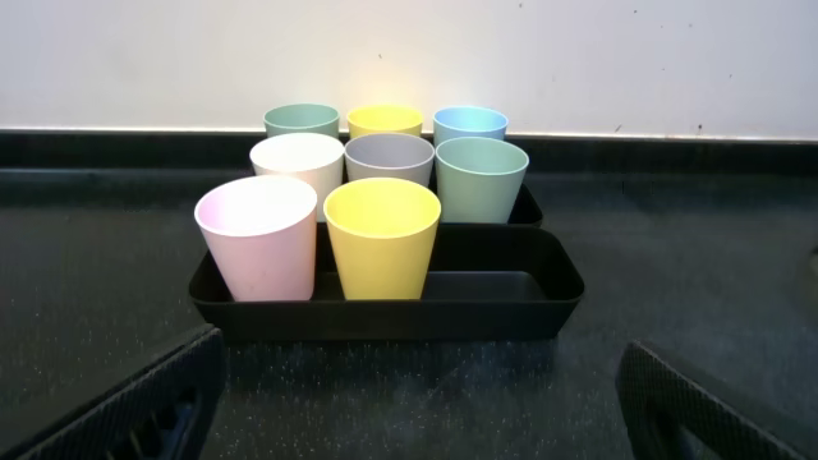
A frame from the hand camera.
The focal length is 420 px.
**Would the left-right distance between the pink cup located at 253,215 and the grey cup located at 387,153 start shrinking if the pink cup located at 253,215 rolled toward the left of the picture?**
no

**If this image were projected onto a see-through screen, is the pink cup located at 253,215 on the left or right for viewers on the projector's side?**
left

